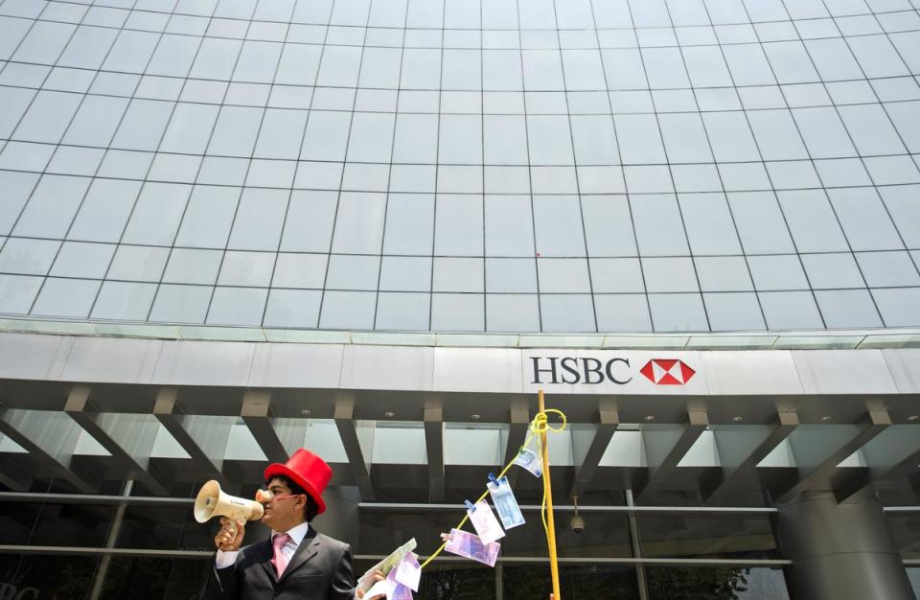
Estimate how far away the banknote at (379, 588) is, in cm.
428.1
